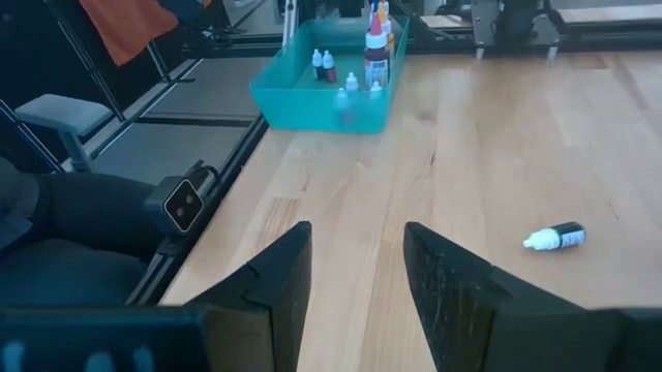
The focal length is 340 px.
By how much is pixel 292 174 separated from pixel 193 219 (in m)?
0.12

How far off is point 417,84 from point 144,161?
5.877 ft

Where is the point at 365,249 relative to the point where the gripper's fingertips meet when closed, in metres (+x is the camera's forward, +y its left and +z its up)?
(0.205, -0.024, -0.044)

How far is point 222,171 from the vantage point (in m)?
0.42

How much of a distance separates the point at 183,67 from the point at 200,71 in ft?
0.61

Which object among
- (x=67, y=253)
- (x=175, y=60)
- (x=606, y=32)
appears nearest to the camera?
(x=67, y=253)

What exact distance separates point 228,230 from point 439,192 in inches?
8.93

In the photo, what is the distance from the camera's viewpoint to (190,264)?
32.7 centimetres

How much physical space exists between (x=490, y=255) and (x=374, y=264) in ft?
0.33

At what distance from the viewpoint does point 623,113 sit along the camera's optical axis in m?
0.41

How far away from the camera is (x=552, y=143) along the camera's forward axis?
387 millimetres

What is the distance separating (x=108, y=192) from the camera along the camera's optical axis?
502 millimetres

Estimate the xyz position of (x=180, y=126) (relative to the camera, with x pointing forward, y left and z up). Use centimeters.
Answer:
(210.0, 93.5, 35.8)

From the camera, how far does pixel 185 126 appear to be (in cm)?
209.0

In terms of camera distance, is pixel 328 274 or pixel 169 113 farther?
pixel 169 113

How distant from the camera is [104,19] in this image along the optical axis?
203.5cm

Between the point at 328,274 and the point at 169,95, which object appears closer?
the point at 328,274

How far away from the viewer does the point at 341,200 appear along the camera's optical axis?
36.4cm

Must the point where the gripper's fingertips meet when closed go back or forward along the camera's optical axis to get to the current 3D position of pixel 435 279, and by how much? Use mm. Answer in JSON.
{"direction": "back", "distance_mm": 28}

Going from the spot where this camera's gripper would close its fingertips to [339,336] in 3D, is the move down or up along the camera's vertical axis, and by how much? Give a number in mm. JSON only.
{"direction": "down", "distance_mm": 100}

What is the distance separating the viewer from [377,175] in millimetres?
385

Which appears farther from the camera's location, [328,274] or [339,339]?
[328,274]

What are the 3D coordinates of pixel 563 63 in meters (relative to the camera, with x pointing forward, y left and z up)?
(0.511, -0.362, 0.185)

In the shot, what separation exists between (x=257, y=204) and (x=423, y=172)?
0.19m

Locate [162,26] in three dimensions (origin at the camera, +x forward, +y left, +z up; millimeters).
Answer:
(2496, 1249, 1183)

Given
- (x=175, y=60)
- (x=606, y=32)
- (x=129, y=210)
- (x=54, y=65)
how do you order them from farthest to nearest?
1. (x=175, y=60)
2. (x=54, y=65)
3. (x=606, y=32)
4. (x=129, y=210)

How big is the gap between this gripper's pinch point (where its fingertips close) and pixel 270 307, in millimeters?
55
